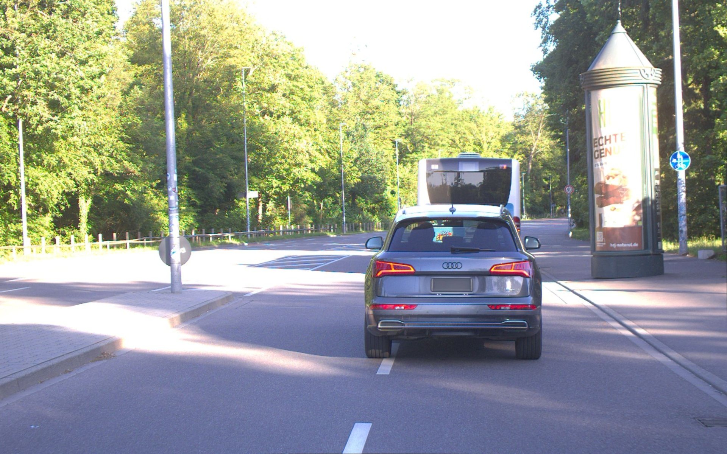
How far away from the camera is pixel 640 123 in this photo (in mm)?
27148

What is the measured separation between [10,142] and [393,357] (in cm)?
4880

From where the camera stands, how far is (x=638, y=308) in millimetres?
20315

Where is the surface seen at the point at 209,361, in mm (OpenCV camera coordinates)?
(-1655, 1510, 14215)

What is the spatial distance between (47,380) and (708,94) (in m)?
41.6

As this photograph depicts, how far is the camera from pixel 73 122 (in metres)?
61.0

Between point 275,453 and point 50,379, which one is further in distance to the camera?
point 50,379

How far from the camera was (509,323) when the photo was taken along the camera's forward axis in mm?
12536

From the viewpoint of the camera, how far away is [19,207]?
233 feet

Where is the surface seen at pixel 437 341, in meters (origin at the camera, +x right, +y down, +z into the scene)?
(0.74, 1.15, 12.60)

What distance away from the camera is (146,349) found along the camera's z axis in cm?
1560

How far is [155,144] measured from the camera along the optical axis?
2795 inches

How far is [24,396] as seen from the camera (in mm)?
11139

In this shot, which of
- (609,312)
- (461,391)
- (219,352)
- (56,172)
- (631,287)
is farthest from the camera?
(56,172)

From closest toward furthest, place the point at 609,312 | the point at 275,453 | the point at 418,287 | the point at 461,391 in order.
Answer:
the point at 275,453, the point at 461,391, the point at 418,287, the point at 609,312

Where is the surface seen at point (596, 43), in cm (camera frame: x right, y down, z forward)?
(1089, -824, 6013)

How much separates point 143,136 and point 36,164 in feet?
33.5

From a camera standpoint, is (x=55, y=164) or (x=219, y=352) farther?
(x=55, y=164)

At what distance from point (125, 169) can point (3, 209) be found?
7403 millimetres

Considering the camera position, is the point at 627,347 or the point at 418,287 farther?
the point at 627,347

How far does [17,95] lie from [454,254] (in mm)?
40832

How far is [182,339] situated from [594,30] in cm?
4578

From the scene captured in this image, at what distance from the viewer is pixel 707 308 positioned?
776 inches
